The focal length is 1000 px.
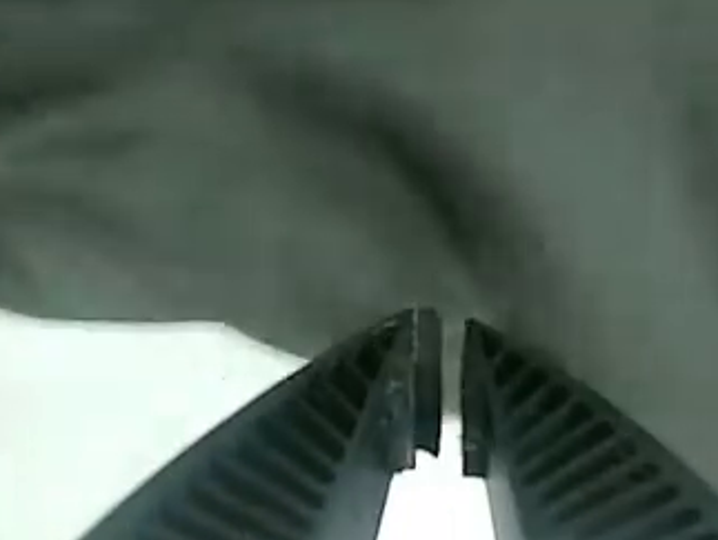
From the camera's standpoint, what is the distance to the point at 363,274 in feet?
0.48

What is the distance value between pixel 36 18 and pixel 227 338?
2.10 inches

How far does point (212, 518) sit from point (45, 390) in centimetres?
8.3

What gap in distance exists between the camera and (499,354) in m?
0.12

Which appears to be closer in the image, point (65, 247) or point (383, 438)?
point (383, 438)

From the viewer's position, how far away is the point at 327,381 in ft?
0.39

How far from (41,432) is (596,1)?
0.370 ft

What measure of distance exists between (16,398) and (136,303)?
0.102 feet

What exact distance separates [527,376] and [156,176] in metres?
0.06

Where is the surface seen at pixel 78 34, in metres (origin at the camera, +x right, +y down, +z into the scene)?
(-0.037, -0.032, 0.140)

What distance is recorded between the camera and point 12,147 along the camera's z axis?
0.480 ft

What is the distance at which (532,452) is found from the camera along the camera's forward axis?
10.4 centimetres

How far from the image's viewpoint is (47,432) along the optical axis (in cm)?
17.3

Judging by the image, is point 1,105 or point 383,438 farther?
point 1,105

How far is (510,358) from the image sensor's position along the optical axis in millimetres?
122

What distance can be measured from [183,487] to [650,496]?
4.5 centimetres

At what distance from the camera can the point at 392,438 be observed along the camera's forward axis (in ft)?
0.40

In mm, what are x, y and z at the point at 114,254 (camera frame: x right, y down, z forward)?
(-35, -2, 151)

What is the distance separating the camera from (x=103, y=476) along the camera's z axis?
174mm

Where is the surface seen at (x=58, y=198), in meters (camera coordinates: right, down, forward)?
(-0.042, -0.010, 0.148)
